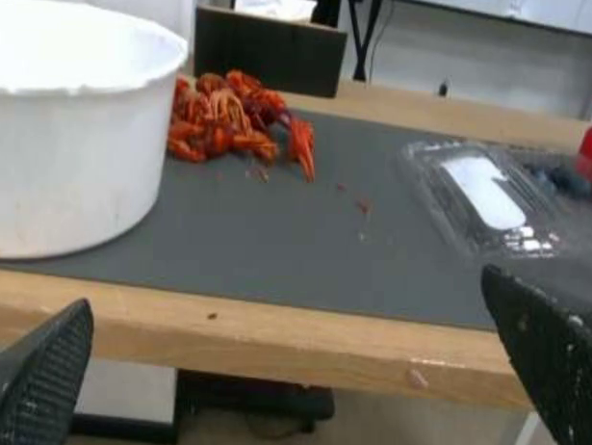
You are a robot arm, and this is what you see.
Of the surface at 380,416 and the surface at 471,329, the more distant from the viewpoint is the surface at 380,416.
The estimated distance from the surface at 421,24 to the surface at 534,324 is 3.15 m.
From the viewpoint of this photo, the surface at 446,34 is 3.08 m away.
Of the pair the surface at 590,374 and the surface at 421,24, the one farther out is the surface at 421,24.
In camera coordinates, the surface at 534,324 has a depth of 0.10 m.
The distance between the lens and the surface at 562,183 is 0.55 m.
